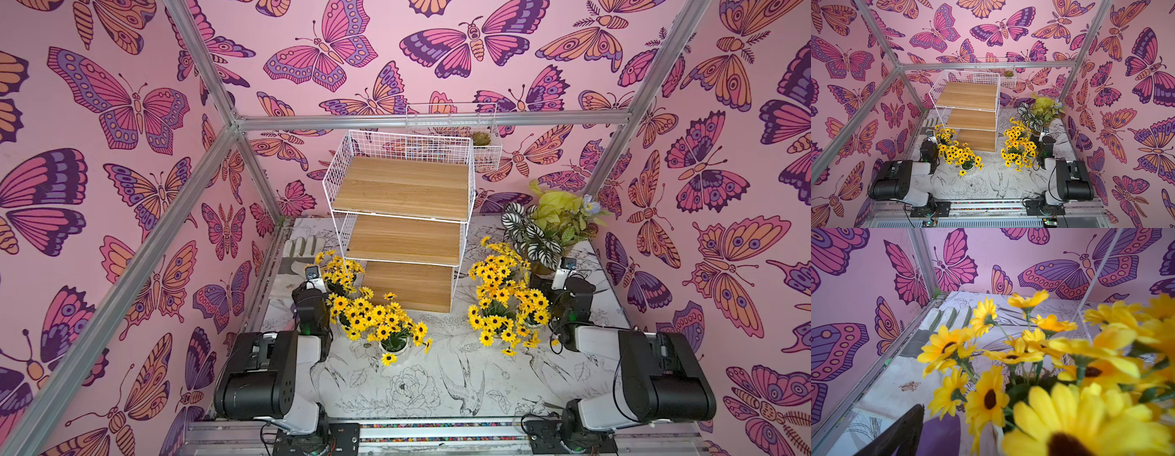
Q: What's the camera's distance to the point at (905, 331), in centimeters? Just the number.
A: 36.8
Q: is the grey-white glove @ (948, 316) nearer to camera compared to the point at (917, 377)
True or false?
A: false
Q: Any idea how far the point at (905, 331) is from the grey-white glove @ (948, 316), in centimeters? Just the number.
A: 15.0
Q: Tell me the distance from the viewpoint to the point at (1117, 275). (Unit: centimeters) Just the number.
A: 34.3
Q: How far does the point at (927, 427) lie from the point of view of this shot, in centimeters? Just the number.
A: 16.1
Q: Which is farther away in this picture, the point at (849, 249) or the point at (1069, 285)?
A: point at (1069, 285)
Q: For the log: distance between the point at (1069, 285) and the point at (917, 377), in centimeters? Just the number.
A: 45.3
